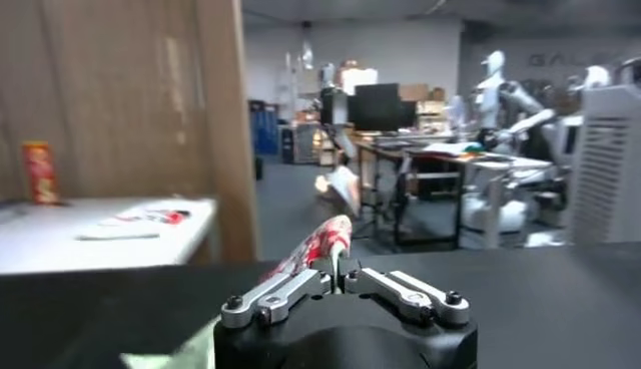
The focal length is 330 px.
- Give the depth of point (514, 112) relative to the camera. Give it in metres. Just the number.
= 2.70
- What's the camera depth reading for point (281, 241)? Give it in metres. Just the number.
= 2.77
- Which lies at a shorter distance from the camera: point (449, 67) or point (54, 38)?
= point (54, 38)
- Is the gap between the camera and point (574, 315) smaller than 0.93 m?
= Yes.
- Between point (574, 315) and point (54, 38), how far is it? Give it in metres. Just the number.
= 1.61
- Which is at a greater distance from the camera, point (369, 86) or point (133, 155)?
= point (369, 86)
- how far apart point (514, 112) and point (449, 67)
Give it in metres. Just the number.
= 4.58
